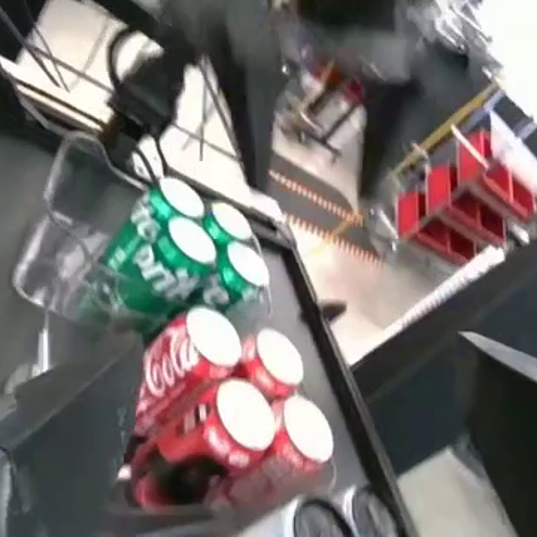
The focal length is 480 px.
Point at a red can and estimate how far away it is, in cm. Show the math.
Position in the image: (236, 396)
Opposite edges: (174, 419), (224, 477)
Apparent size = sqrt((224 - 174)^2 + (477 - 419)^2) = 77 px
Physical size: about 5.7 cm
Distance from the camera = focal length * physical size / apparent size = 480 * 5.7 / 77 = 35.5 cm
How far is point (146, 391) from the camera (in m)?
0.399
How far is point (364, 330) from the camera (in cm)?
277.5
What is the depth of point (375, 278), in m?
3.443
